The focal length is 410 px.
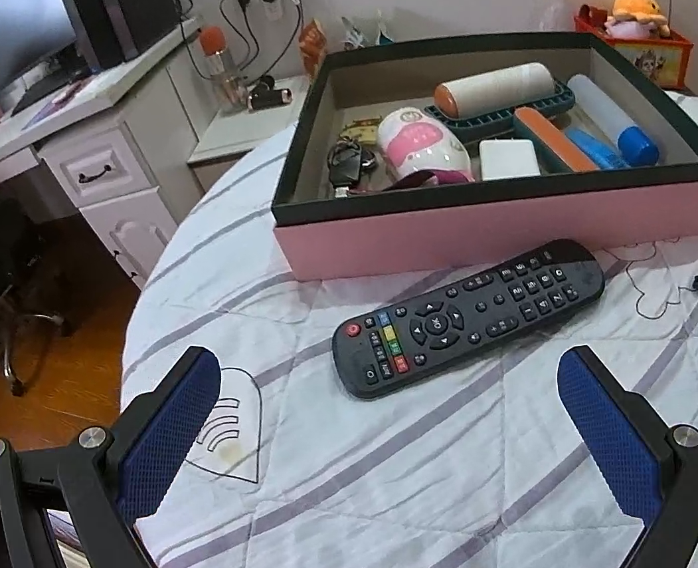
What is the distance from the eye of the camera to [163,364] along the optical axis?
22.8 centimetres

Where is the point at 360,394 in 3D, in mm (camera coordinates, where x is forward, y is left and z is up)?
(192, -5, -53)

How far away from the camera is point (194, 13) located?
3.216ft

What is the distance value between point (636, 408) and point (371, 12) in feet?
3.89

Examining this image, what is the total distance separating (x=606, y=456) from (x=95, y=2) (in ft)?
3.67

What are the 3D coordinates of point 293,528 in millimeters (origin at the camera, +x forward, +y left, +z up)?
(158, 27, -109)

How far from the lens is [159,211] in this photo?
2.937 feet

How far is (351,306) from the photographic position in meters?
0.23

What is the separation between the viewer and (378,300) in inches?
8.97

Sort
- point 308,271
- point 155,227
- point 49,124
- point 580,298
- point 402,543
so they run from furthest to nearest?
point 155,227 → point 49,124 → point 308,271 → point 580,298 → point 402,543

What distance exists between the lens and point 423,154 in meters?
0.24

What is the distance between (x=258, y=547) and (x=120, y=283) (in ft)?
4.84

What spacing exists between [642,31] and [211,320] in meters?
1.18

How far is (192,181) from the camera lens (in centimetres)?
99.6

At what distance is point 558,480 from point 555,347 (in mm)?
68

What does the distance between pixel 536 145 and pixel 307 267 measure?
18.2cm

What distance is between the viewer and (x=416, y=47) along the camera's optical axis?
0.34m

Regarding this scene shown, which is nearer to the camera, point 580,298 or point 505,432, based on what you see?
point 505,432

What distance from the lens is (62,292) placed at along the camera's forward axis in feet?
4.67

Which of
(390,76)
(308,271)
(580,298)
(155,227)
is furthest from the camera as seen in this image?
(155,227)

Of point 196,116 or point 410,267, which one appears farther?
point 196,116

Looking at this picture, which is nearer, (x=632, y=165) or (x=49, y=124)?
(x=632, y=165)

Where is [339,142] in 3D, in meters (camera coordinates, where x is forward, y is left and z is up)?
(0.327, 0.009, 0.117)
